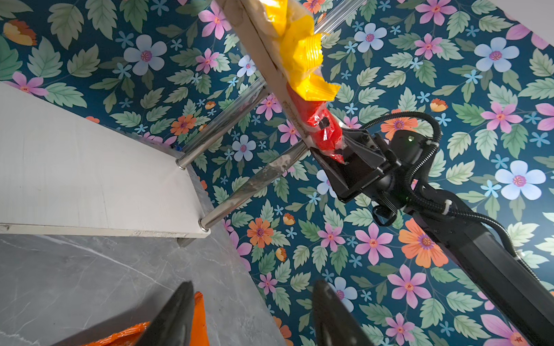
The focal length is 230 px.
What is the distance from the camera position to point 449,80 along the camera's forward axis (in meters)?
0.657

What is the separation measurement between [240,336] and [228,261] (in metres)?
0.173

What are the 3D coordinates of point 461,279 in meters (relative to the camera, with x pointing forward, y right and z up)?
(0.632, 0.460, -0.249)

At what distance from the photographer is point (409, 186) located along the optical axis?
1.235 ft

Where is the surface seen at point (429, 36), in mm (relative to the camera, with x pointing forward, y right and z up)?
(673, 428, 364)

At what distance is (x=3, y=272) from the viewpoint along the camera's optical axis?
22.8 cm

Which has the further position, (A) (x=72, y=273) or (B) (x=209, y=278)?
(B) (x=209, y=278)

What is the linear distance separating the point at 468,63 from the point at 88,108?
95.2 centimetres

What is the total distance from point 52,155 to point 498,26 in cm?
100.1

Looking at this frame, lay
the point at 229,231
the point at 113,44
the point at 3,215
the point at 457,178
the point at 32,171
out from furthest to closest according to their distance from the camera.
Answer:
the point at 229,231, the point at 457,178, the point at 113,44, the point at 32,171, the point at 3,215

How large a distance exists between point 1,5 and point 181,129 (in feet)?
1.546

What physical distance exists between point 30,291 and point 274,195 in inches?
23.81

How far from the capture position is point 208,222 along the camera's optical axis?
19.35 inches

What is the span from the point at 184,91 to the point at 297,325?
732 mm

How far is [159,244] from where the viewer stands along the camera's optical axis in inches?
17.76

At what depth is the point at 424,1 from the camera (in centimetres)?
68.0

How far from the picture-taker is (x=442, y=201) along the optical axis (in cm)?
34.9

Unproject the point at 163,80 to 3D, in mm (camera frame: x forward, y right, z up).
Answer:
(528, -277, 211)

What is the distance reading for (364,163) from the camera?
1.113 feet

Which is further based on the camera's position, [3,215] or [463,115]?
[463,115]

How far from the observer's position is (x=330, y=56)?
0.738 m

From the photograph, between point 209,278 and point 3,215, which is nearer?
point 3,215

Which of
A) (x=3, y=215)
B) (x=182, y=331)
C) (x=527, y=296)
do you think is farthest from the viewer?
(x=527, y=296)
